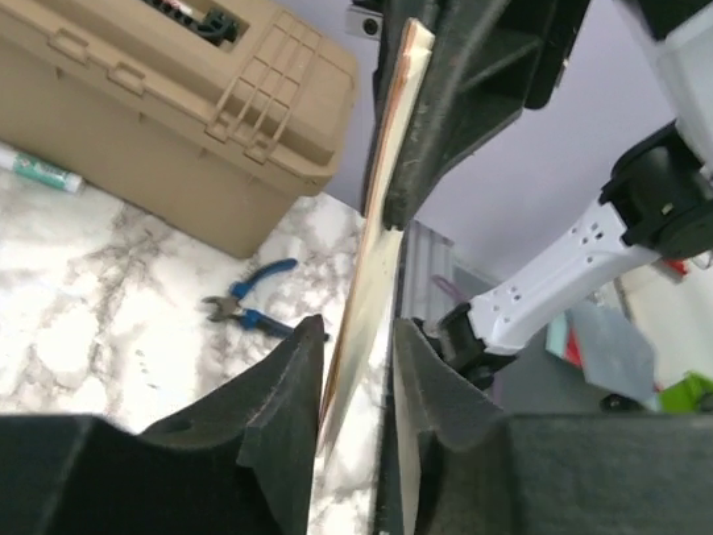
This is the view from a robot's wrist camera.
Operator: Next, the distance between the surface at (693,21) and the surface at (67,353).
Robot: 52.8 centimeters
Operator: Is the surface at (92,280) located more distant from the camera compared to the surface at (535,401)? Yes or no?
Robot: No
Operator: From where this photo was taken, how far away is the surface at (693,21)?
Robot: 25.9 centimeters
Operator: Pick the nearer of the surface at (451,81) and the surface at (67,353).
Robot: The surface at (451,81)
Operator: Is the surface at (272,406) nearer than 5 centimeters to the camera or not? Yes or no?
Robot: No
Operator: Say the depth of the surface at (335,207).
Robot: 80.7 centimeters
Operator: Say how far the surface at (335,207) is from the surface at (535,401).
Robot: 42.8 centimeters
